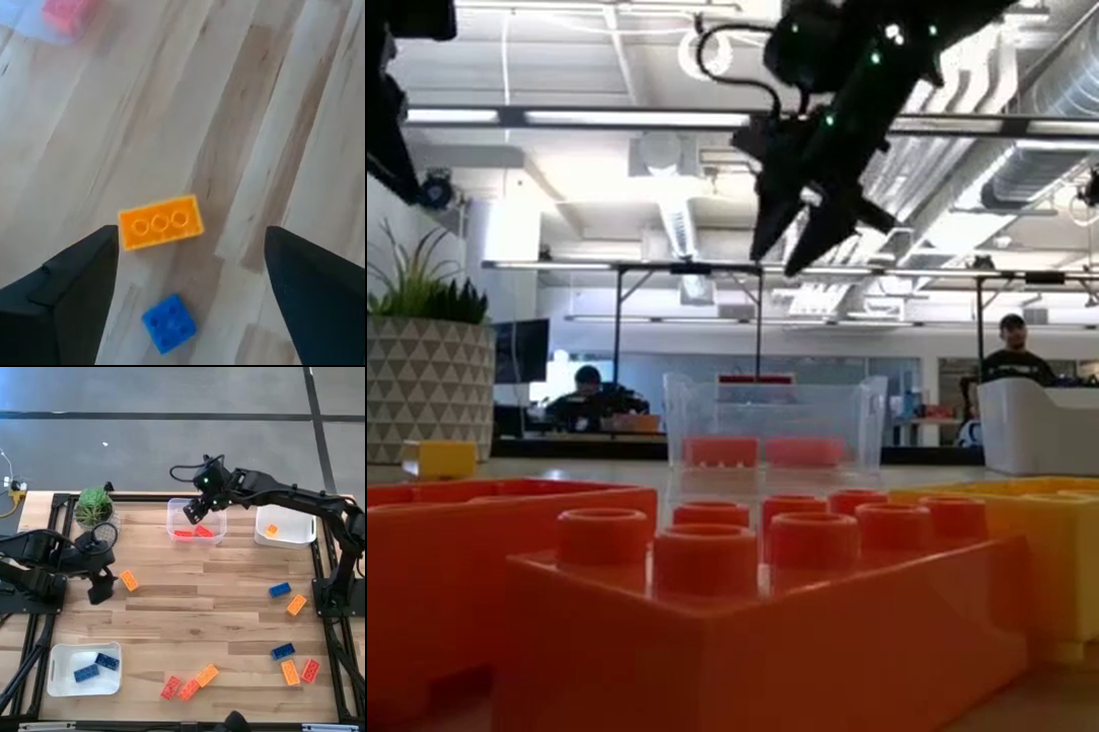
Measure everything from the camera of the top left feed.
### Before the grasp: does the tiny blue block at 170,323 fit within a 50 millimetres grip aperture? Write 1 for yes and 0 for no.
1

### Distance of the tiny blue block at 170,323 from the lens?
24.6 centimetres

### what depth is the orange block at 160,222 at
26.2 centimetres

